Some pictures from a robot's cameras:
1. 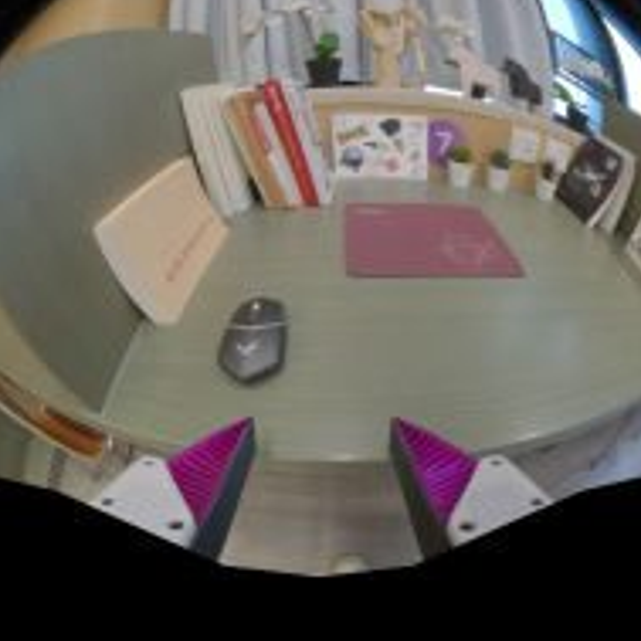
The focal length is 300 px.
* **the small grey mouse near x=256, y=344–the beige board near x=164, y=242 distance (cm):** 19
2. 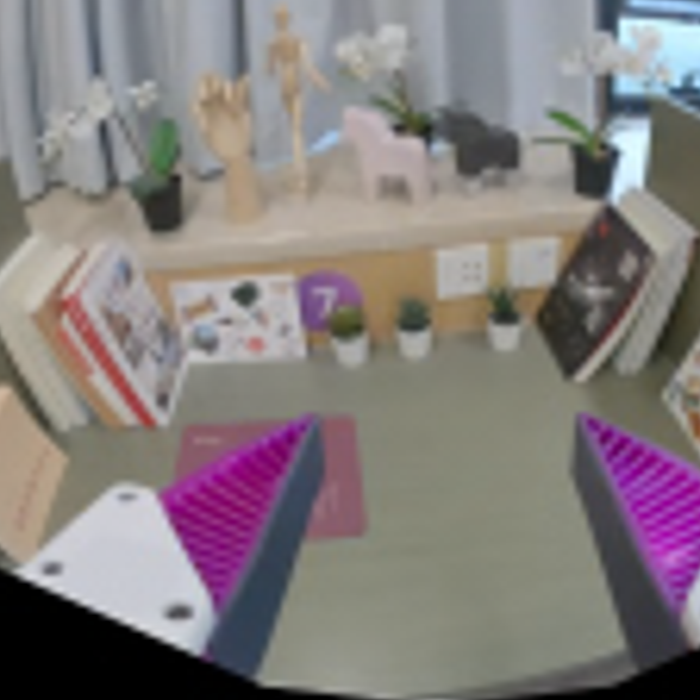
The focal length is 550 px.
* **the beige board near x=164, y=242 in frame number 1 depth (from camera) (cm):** 33
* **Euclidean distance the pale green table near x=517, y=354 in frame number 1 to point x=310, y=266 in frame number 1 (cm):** 28
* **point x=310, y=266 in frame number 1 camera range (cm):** 39
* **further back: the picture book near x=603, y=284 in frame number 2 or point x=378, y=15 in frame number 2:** point x=378, y=15 in frame number 2
